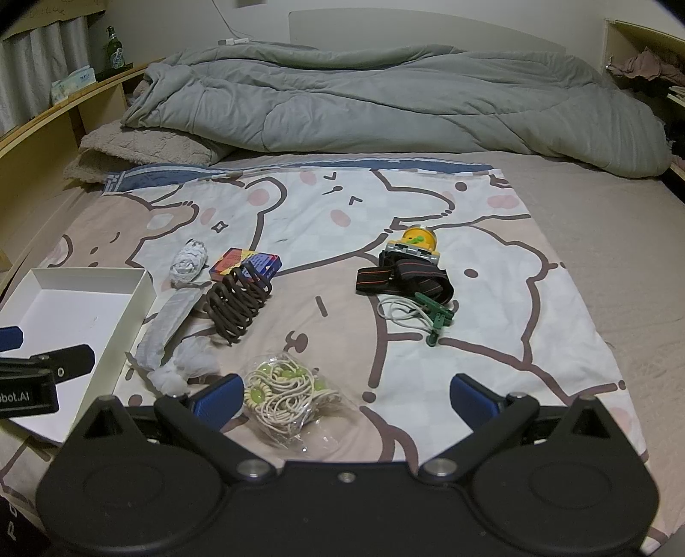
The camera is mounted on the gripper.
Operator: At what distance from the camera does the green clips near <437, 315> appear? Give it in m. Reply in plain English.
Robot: The green clips near <437, 315> appears at a camera distance of 0.358 meters.
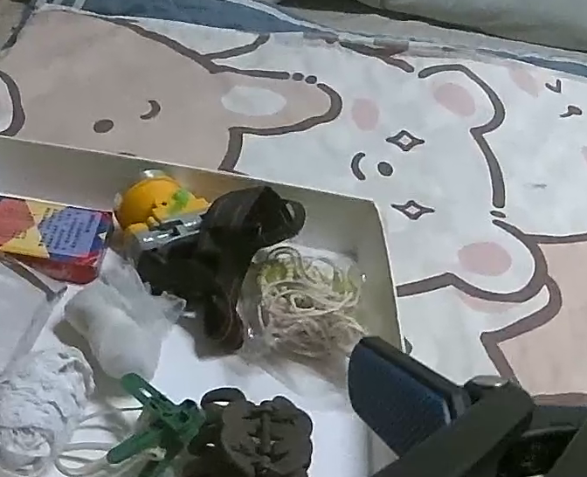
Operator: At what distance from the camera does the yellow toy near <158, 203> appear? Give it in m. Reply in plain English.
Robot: The yellow toy near <158, 203> appears at a camera distance of 0.415 meters.
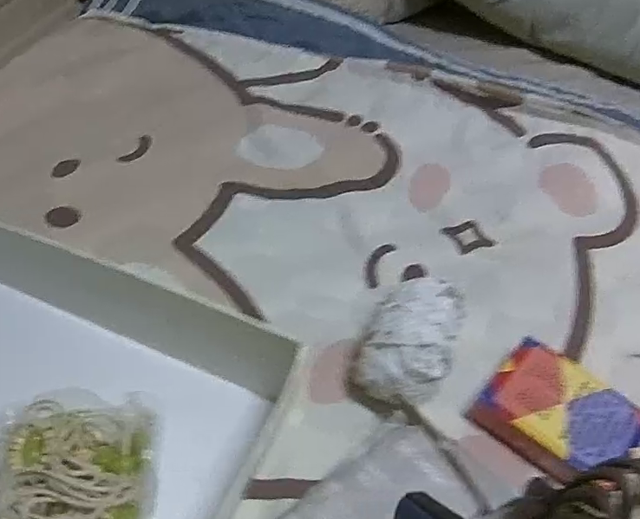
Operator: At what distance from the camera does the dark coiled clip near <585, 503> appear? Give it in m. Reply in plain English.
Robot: The dark coiled clip near <585, 503> appears at a camera distance of 0.244 meters.
